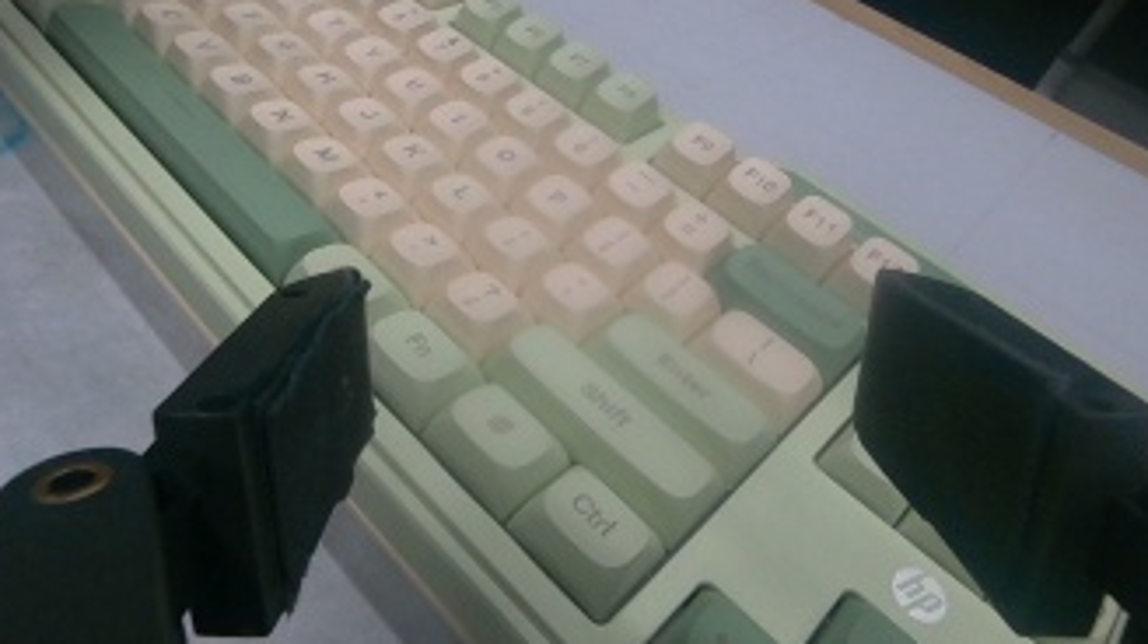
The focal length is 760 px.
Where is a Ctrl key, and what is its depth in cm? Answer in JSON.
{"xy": [586, 533], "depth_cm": 12.6}
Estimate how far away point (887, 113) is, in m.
0.332
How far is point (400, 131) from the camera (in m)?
0.196
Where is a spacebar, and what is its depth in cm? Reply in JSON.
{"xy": [215, 162], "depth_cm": 17.2}
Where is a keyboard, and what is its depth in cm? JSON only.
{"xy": [316, 110], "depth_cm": 19.7}
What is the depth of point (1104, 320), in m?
0.257
